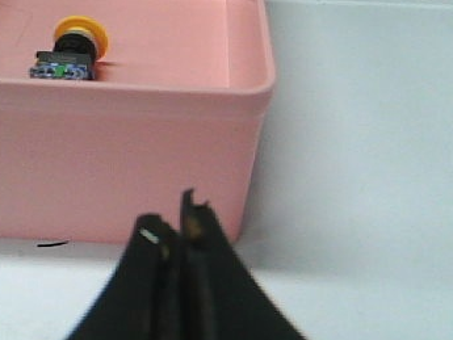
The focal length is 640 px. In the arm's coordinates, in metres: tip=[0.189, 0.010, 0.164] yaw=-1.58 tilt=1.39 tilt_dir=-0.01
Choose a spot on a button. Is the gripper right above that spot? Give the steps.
Button: pixel (70, 51)
Going straight down, the gripper lands: below the image
Gap right in the image ≈ -0.068 m
Gap up in the image ≈ 0.294 m
Image right, in the arm's axes = (cos(yaw), sin(yaw)) = (cos(-1.58), sin(-1.58)) = (-0.009, -1.000)
Image up, in the arm's axes = (-sin(yaw), cos(yaw)) = (1.000, -0.009)
Move = gap right × image right + gap up × image up = -0.068 × (-0.009, -1.000) + 0.294 × (1.000, -0.009) = (0.295, 0.065) m
New position = tip + move = (0.189, 0.010) + (0.295, 0.065) = (0.484, 0.075) m
Length of the move = √(0.295² + 0.065²) = 0.302 m
Lined up (within 0.02 m)? 0.302 ≥ 0.02, so no
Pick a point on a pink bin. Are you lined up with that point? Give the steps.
Pink bin: pixel (13, 139)
Going straight down, the gripper lands: below the image
Gap right in the image ≈ -0.070 m
Gap up in the image ≈ 0.146 m
Image right, in the arm's axes = (cos(yaw), sin(yaw)) = (cos(-1.58), sin(-1.58)) = (-0.009, -1.000)
Image up, in the arm's axes = (-sin(yaw), cos(yaw)) = (1.000, -0.009)
Move = gap right × image right + gap up × image up = -0.070 × (-0.009, -1.000) + 0.146 × (1.000, -0.009) = (0.147, 0.069) m
New position = tip + move = (0.189, 0.010) + (0.147, 0.069) = (0.336, 0.079) m
Length of the move = √(0.147² + 0.069²) = 0.162 m
Lined up (within 0.02 m)? 0.162 ≥ 0.02, so no
